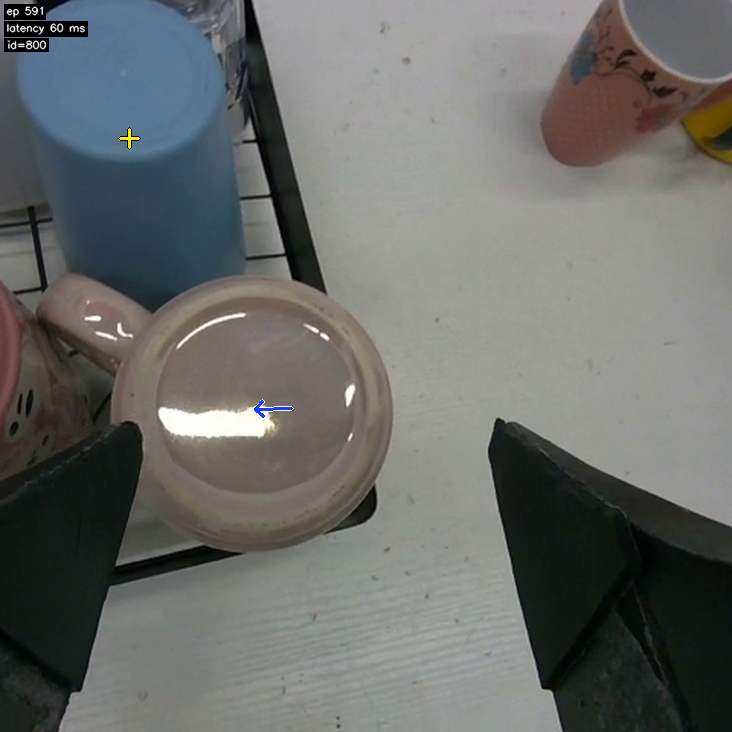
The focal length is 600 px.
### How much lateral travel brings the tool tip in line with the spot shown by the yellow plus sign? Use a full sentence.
To be in line with the spot shown by the yellow plus sign, the fingertips should slide 5.3cm left.

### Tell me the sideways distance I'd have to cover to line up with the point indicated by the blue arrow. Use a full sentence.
In the left-right direction, the point indicated by the blue arrow is displaced from the claw by 1.7cm left.

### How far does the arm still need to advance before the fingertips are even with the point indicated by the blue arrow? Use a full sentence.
Projected onto the approach axis, the distance from the fingertips to the point indicated by the blue arrow comes to 2.4cm.

